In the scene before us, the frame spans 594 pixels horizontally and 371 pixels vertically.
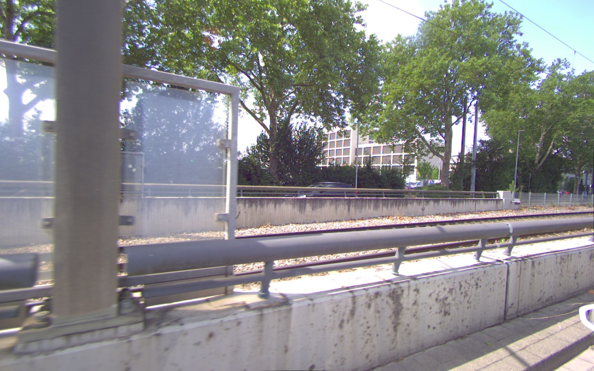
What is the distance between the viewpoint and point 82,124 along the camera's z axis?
1.39m

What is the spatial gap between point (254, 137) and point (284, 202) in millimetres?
12866

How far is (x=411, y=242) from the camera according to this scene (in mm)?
8857

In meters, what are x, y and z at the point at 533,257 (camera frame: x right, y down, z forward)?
(2.64, 0.75, 3.43)

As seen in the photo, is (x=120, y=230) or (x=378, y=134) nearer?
(x=120, y=230)

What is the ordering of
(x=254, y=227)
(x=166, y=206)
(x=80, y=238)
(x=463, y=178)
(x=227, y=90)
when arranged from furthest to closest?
1. (x=463, y=178)
2. (x=254, y=227)
3. (x=80, y=238)
4. (x=227, y=90)
5. (x=166, y=206)

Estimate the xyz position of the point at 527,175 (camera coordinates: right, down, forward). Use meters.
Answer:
(33.58, -1.68, 44.76)

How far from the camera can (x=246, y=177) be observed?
24052mm

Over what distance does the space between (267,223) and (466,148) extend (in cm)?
3875

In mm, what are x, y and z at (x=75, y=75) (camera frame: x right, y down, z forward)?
(-999, -482, 1359)

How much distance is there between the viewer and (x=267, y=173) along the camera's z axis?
22.7m

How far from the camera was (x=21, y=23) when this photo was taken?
3.79ft

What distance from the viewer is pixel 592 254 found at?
439cm

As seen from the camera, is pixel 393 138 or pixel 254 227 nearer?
pixel 254 227

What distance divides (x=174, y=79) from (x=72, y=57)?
539 millimetres

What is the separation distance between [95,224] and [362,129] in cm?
3176

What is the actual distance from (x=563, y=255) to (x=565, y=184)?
68.7 metres

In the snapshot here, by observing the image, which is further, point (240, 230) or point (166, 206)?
point (240, 230)

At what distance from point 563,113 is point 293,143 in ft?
146

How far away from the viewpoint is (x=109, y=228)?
8630 millimetres

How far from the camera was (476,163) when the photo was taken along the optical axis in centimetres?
3683

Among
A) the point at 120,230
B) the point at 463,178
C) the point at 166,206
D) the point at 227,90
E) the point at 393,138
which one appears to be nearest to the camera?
the point at 166,206

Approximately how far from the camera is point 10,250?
22.2 ft
